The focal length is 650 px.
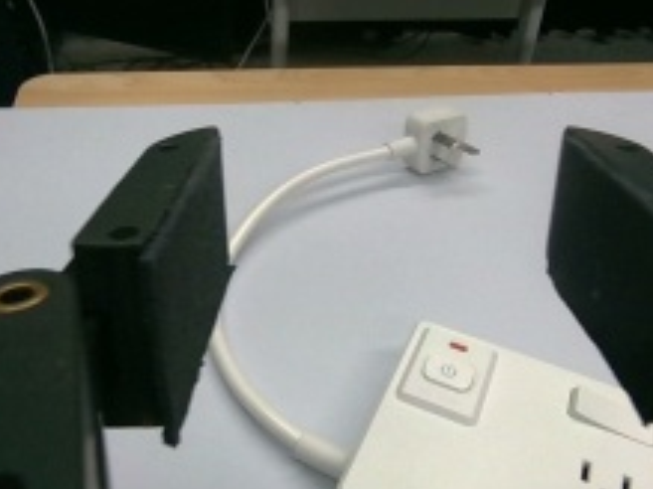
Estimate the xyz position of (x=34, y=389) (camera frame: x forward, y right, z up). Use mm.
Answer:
(62, -27, -13)

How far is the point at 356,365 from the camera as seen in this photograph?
10.75 inches

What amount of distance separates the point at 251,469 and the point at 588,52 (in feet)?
8.37

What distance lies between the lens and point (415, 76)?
546mm

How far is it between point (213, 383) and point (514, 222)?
195mm

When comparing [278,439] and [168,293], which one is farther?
[278,439]

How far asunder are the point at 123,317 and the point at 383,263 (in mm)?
251

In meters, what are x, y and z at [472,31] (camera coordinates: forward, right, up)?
(2.373, 0.550, 0.801)

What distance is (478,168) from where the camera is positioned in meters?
0.41

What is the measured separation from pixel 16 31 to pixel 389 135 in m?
1.29

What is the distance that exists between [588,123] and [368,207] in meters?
0.21

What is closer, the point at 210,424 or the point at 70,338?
the point at 70,338

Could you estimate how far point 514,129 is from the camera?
452 mm

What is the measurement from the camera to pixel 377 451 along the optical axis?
0.21 metres

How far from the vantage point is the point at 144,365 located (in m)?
0.08

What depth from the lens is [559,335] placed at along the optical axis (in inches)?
11.56

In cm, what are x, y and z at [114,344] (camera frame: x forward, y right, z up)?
(8.2, -2.6, -1.2)

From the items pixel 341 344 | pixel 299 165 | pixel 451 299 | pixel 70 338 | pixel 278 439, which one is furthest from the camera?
pixel 299 165

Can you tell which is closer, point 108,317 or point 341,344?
point 108,317

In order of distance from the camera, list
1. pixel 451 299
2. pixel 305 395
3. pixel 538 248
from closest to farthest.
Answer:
pixel 305 395 → pixel 451 299 → pixel 538 248

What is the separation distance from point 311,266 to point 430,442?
12.4 cm

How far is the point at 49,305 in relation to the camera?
2.86 inches

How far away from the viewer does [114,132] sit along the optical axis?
16.14 inches
